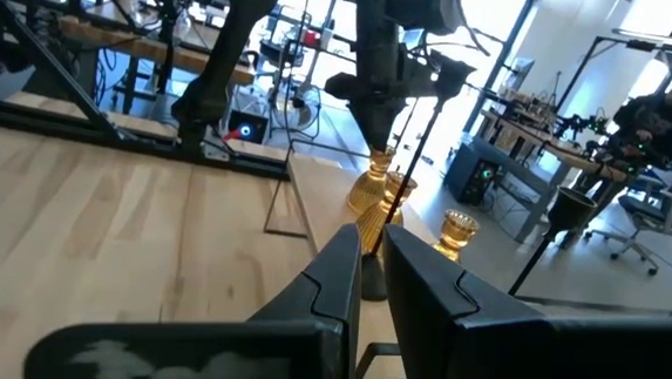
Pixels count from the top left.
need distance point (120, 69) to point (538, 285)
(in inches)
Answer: 122.5 in
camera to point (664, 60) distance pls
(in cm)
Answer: 360.3 cm
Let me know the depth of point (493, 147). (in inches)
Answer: 147.6 in
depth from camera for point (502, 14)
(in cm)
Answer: 447.9 cm
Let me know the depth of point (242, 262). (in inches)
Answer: 23.3 in
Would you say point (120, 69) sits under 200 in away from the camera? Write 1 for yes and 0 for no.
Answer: 1
